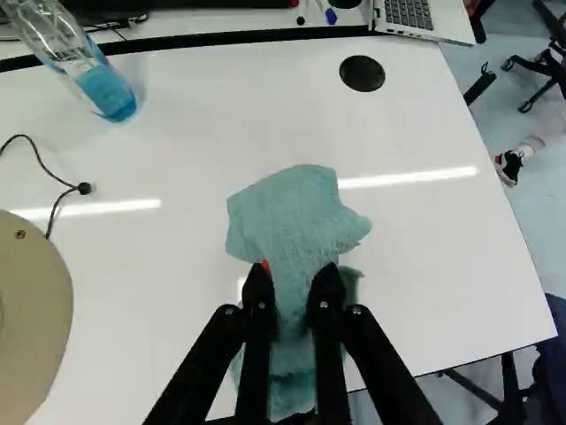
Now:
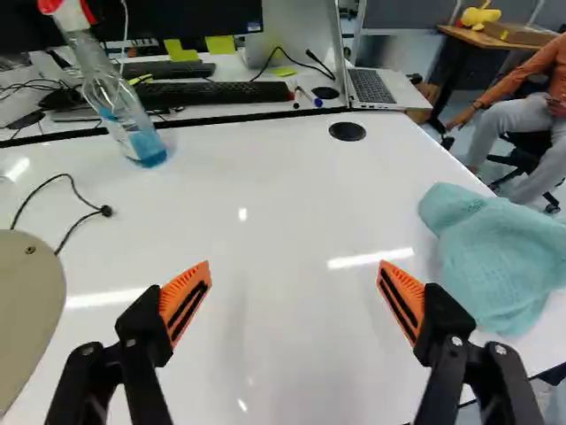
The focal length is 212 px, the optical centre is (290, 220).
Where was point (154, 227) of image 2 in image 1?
[140, 210]
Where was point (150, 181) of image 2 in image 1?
[123, 143]
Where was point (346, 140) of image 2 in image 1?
[358, 88]
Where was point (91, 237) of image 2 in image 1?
[77, 221]
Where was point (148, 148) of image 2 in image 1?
[110, 98]
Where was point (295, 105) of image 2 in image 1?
[300, 20]
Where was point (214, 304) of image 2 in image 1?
[212, 296]
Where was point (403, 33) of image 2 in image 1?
out of view
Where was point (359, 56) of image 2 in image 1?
out of view
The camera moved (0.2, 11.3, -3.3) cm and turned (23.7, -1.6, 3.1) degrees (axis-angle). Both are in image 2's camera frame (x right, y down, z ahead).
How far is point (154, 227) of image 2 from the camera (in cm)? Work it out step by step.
Match in image 1: (140, 210)
Lens distortion: small
Without the rotation = (140, 210) rotated by (-23.7, 1.6, -3.1) degrees = (140, 309)
Disparity in y = 309 - 227 = 82 px
Pixels from centre = 309 - 220 = 89 px
Depth = (focal length * move down - pixels from centre * move ahead) / disparity = (212 * 11.3 - 89 * (-3.3)) / 82 = (2395.6 - (-293.7)) / 82 = 2689.3 / 82 = 32.8 cm
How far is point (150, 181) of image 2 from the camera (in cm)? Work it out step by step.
Match in image 1: (123, 143)
Lens distortion: small
Without the rotation = (123, 143) rotated by (-23.7, 1.6, -3.1) degrees = (139, 243)
Disparity in y = 243 - 181 = 62 px
Pixels from centre = 243 - 220 = 23 px
Depth = (focal length * move down - pixels from centre * move ahead) / disparity = (212 * 11.3 - 23 * (-3.3)) / 62 = (2395.6 - (-75.9)) / 62 = 2471.5 / 62 = 39.9 cm
